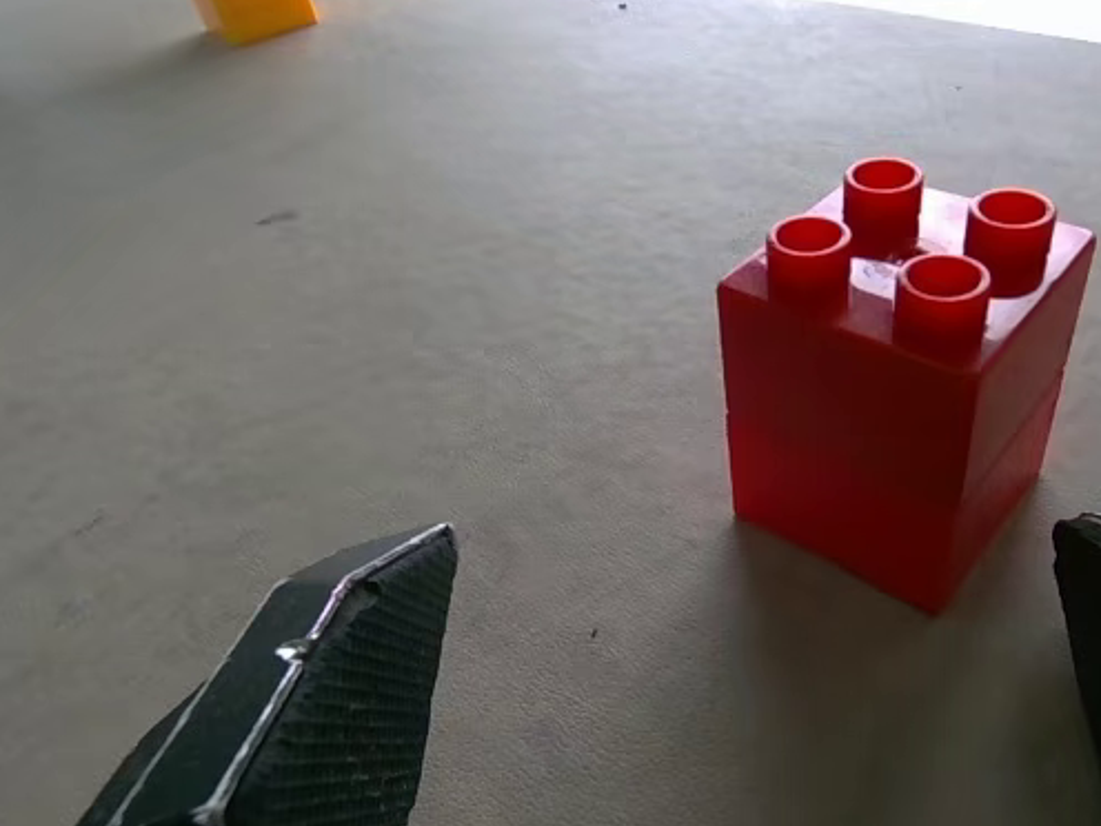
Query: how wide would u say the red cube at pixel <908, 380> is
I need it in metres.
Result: 0.041 metres.
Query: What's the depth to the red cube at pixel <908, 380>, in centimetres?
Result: 8.9 centimetres.
